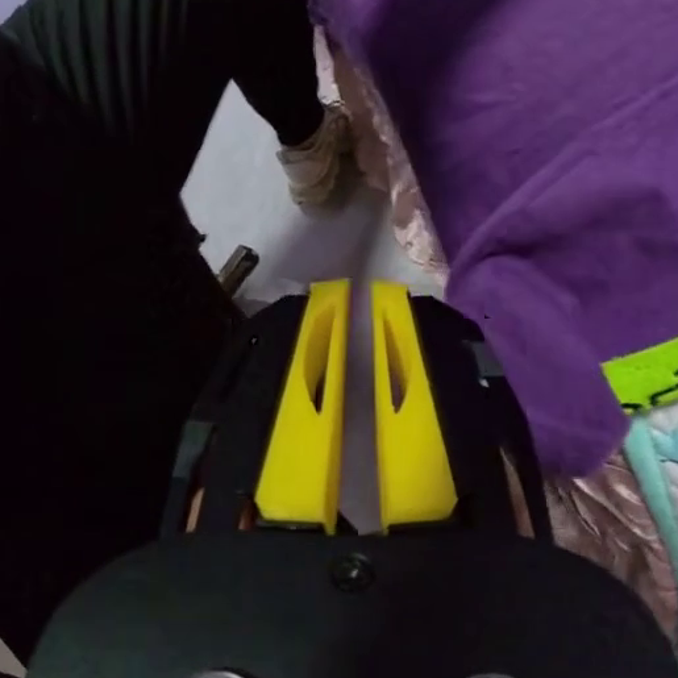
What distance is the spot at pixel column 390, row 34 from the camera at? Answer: The z-distance from the camera to the spot at pixel column 390, row 34 is 23.5 centimeters.
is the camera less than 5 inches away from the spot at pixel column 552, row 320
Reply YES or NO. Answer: NO
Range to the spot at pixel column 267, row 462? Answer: Measured from the camera, the spot at pixel column 267, row 462 is 7.1 centimeters away.
